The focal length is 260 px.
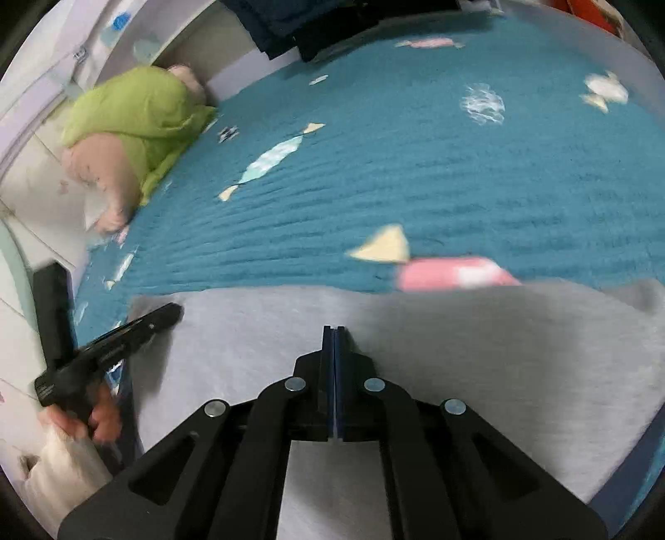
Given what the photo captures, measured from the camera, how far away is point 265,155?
372 mm

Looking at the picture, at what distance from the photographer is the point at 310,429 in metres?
0.07

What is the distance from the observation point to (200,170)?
531 mm

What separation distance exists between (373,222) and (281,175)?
0.17 m

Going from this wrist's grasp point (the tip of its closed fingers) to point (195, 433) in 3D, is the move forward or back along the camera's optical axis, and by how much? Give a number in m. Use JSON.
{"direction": "back", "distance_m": 0.074}

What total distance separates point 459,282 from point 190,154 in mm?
862

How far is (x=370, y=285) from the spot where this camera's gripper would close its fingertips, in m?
0.06

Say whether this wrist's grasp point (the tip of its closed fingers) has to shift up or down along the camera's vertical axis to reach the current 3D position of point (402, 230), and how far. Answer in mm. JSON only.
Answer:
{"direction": "up", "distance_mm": 68}

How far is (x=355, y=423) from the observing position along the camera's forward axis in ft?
0.22

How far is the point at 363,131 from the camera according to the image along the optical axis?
0.29 metres

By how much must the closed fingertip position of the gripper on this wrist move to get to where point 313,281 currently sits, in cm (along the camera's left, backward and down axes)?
(1.7, -7.7, -3.0)

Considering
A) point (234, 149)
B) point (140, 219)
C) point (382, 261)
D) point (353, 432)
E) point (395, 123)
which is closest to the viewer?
point (353, 432)

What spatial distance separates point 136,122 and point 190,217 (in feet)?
1.84

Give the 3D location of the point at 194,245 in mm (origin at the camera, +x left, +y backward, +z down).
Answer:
(208, -345, -40)

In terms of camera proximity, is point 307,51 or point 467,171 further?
point 307,51

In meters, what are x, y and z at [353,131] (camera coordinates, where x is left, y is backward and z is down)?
(-0.026, -0.296, -0.181)

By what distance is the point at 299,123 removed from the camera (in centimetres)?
39.0

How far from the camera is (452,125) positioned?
223 mm

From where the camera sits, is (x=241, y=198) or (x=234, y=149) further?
(x=234, y=149)

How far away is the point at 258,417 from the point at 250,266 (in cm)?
20.6

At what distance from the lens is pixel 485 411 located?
9.5 centimetres

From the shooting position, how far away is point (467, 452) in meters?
0.05

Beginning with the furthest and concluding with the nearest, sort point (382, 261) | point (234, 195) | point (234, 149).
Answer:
1. point (234, 149)
2. point (234, 195)
3. point (382, 261)

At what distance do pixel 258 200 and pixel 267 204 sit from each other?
0.078ft

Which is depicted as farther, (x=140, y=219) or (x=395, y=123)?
(x=140, y=219)

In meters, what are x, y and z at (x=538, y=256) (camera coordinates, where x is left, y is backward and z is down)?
(-0.134, -0.129, -0.011)

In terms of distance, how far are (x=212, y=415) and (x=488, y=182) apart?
0.23 metres
